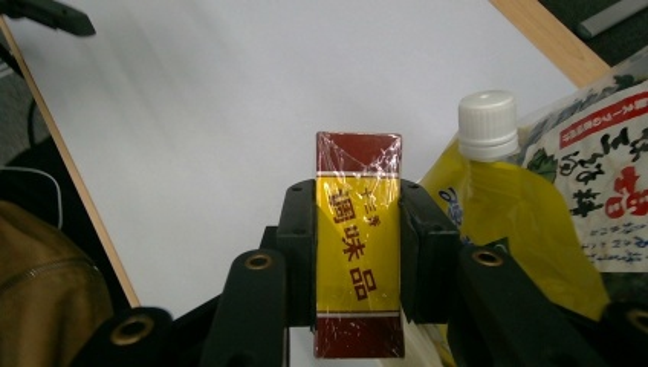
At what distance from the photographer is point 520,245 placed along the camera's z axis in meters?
0.12

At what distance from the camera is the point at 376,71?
379mm

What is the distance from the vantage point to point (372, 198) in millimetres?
94

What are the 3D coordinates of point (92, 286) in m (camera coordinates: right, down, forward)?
(-0.244, 0.109, 0.348)

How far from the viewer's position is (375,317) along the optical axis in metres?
0.09

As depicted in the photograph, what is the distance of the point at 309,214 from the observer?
0.09 metres

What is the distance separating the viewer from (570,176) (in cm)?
20.5

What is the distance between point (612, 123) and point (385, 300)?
0.610 ft

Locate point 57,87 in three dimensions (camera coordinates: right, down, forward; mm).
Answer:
(-299, -108, 371)

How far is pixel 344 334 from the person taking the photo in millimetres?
91

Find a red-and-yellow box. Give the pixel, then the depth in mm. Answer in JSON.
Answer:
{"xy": [356, 253], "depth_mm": 92}

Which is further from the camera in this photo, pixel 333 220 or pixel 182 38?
pixel 182 38

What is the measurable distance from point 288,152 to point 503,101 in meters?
0.25

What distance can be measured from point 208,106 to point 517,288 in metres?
0.36

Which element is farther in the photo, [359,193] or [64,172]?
[64,172]

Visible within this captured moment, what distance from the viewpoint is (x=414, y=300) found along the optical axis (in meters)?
0.08

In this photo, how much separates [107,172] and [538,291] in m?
0.39
